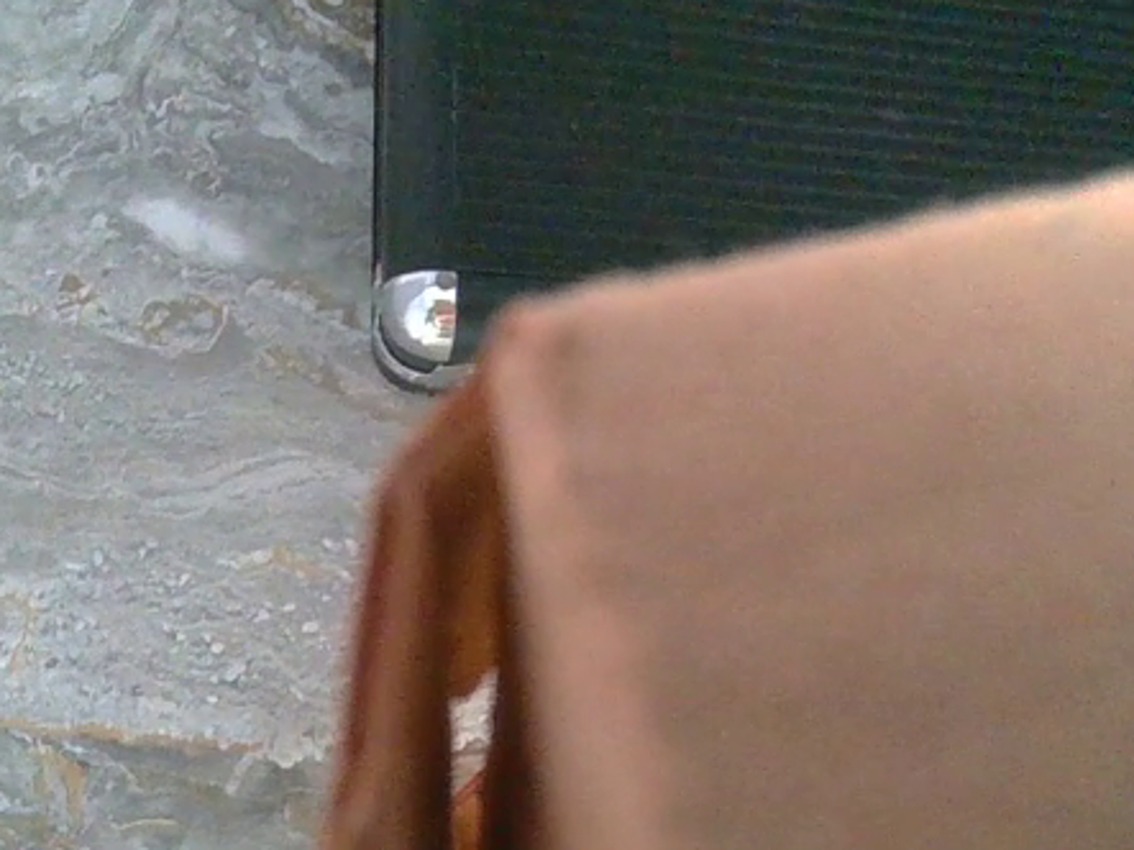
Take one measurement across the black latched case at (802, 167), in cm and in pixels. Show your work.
Real span ≈ 17.6 cm
Opposite edges: (377, 167), (1109, 167)
Span in pixels = 1109 - 377 = 732 px
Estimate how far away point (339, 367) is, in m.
0.273
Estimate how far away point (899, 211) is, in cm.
23.1
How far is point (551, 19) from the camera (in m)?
0.220
